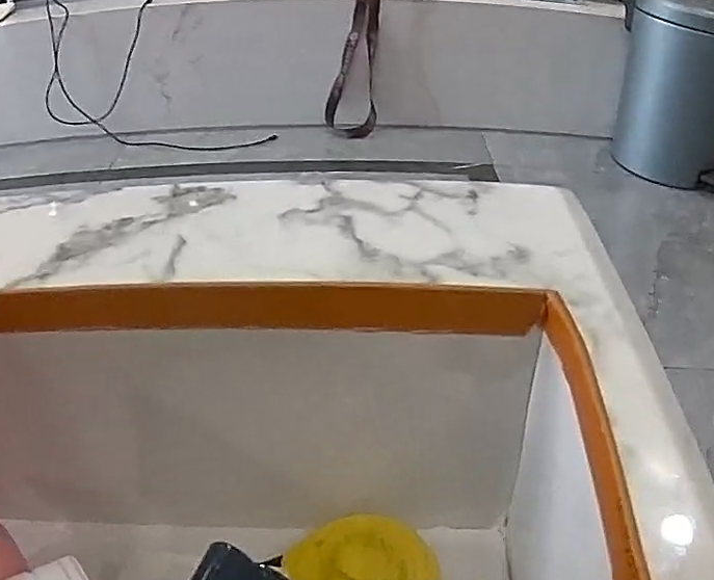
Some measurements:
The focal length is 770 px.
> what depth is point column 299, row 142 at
65.0 in
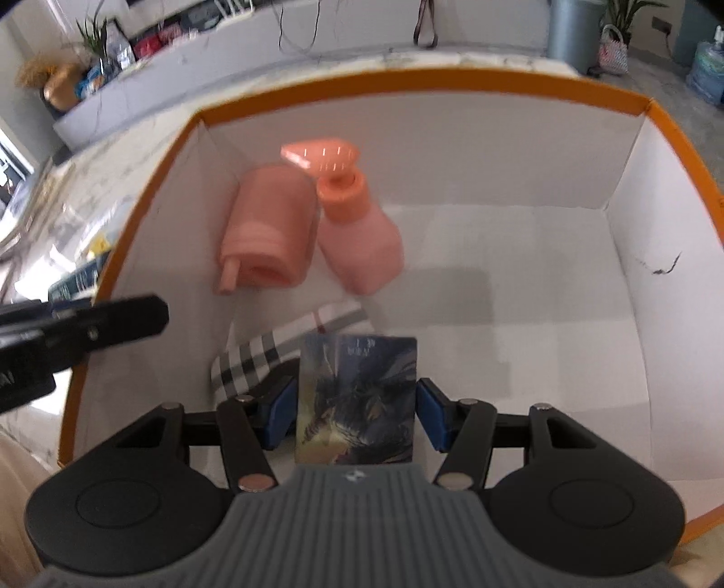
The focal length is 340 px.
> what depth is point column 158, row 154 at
14.6 in
